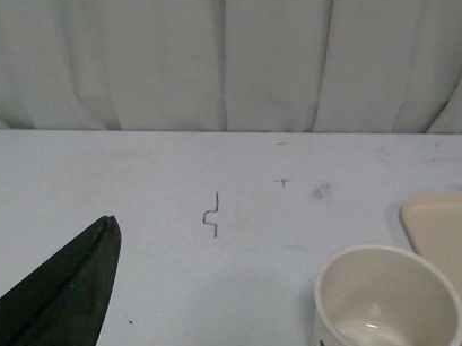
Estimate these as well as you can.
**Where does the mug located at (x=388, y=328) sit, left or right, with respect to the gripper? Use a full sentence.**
Horizontally, the mug located at (x=388, y=328) is offset from the gripper to the right.

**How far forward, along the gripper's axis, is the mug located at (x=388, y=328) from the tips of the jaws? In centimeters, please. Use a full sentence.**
For the fingertips to be even with the mug located at (x=388, y=328), the arm must advance 15.7 centimeters.

